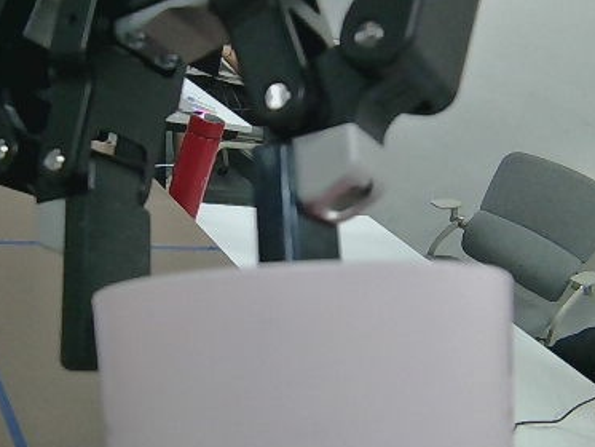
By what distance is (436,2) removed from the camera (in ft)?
0.557

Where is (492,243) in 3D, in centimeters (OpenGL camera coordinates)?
(68.6, -7.1, -266.5)

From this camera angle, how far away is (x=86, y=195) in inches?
8.71

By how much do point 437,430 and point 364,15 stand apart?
9.2 cm

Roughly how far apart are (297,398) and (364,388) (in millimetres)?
12

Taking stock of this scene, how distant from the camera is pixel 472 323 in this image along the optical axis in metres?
0.145

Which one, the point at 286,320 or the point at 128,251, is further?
the point at 128,251

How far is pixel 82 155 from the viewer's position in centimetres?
21.2

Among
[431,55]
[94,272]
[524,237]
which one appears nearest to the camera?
[431,55]

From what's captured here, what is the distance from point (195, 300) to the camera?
0.450ft

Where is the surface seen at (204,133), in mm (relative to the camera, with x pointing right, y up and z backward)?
(-163, 159, -1291)

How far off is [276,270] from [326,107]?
0.183 ft

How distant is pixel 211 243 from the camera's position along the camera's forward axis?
1115 millimetres

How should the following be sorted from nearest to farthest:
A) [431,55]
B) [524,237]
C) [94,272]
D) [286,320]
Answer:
[286,320], [431,55], [94,272], [524,237]

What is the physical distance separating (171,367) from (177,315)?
11 mm

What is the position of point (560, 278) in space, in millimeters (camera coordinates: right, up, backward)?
(872, -183, -2520)

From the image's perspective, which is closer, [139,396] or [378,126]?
[139,396]

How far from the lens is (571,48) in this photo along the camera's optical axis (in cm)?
278.4

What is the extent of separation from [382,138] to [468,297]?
0.163ft

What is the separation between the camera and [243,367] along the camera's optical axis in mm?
134

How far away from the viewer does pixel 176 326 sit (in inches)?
5.50

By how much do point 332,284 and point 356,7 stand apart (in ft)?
0.239
